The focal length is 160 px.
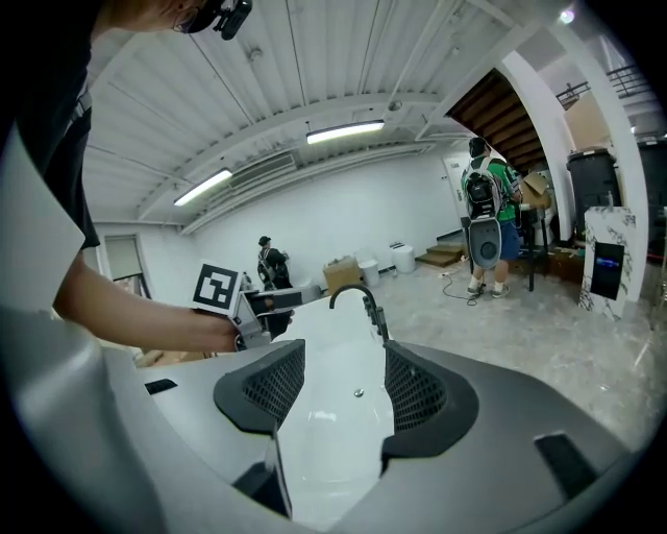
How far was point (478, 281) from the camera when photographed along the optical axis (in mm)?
1455

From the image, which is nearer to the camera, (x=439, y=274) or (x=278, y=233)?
(x=439, y=274)

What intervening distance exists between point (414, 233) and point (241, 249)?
4.00 metres

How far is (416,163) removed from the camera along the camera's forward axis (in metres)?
3.19

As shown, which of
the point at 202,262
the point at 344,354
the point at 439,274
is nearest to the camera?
the point at 202,262

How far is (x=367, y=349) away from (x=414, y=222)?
3174mm

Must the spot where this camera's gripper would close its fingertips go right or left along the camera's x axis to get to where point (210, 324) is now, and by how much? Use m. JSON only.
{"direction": "left", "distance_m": 0.167}

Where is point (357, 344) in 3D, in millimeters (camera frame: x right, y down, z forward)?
(128, 664, 1287)

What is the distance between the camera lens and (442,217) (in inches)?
135.76

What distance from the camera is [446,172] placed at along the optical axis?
3.27 metres

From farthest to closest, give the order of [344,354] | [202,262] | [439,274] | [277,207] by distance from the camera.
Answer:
1. [277,207]
2. [439,274]
3. [344,354]
4. [202,262]

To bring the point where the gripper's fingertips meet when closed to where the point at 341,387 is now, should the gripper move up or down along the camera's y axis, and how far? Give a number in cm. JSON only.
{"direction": "down", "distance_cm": 76.1}

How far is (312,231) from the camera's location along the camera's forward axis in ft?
10.72

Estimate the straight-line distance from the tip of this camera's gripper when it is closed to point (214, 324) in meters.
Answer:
0.17

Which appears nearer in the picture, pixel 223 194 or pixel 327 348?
pixel 327 348

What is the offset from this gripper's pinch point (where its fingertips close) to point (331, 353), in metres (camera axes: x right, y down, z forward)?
(-0.092, 0.689, 1.173)

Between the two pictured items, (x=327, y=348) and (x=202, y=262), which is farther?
(x=327, y=348)

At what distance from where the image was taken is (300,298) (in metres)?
0.23

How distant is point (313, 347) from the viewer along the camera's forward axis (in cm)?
130.5

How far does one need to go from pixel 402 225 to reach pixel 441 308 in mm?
2321

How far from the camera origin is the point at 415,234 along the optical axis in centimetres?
346.7

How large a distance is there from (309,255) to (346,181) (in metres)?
1.79

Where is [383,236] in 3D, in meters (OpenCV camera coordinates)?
(0.886, -0.714, 3.416)

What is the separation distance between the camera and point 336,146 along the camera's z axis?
2.73 meters

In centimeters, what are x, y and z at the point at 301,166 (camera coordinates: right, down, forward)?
(-92.5, -227.0, 309.1)

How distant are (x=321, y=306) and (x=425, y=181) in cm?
377.8

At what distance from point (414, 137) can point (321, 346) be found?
436.9cm
